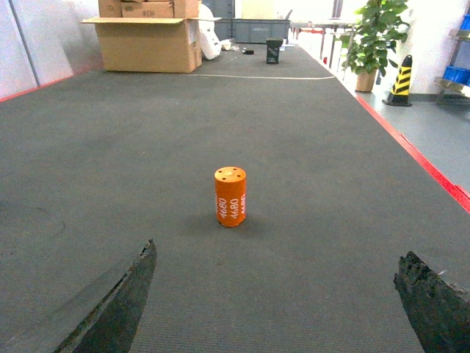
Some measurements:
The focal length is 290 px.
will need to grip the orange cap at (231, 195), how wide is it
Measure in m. 0.043m.
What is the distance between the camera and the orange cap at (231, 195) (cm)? 41.5cm.
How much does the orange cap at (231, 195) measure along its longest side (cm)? 9.1cm.
